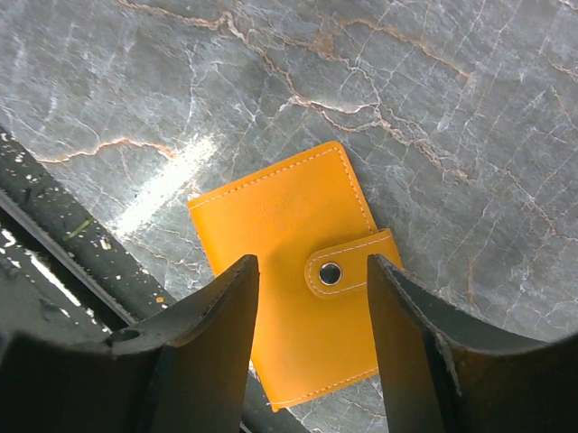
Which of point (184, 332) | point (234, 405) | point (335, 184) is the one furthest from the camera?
point (335, 184)

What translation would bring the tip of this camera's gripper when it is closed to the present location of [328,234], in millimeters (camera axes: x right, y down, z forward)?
(8, -10, 19)

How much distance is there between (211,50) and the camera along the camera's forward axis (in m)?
0.180

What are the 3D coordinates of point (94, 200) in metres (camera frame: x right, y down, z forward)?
(-0.092, -0.008, 0.192)

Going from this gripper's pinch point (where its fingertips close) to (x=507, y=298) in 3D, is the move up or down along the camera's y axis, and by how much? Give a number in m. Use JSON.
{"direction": "down", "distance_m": 0.022}

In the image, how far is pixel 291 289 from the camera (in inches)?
6.71

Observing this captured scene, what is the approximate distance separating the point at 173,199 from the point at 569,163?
0.609 feet

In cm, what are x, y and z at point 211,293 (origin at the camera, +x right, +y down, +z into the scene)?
(-2.0, 2.0, 10.3)

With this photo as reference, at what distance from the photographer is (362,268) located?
165mm

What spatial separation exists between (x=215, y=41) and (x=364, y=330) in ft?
0.480

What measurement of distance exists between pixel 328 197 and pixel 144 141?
0.091 metres

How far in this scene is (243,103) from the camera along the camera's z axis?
0.181 m

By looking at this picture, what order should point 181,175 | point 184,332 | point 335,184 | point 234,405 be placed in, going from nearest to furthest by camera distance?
point 184,332 → point 234,405 → point 335,184 → point 181,175

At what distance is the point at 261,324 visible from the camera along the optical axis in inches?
6.83

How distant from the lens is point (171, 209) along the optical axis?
0.190 meters

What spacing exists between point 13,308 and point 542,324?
260 millimetres

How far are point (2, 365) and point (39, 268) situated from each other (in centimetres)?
19.1

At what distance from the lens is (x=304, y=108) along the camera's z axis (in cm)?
17.9

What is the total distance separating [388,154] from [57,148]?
0.156m

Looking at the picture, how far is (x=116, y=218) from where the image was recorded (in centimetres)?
19.2

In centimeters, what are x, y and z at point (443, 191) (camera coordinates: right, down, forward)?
(7.2, -1.2, 17.7)

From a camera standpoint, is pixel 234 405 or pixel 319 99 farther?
pixel 319 99

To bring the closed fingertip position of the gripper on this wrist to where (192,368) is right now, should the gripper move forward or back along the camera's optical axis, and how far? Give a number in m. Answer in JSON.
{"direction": "back", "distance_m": 0.078}

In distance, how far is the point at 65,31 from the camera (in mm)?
185

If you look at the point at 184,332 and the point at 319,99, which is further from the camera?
the point at 319,99

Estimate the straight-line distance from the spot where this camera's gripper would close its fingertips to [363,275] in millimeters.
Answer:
29

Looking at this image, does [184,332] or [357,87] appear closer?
[184,332]
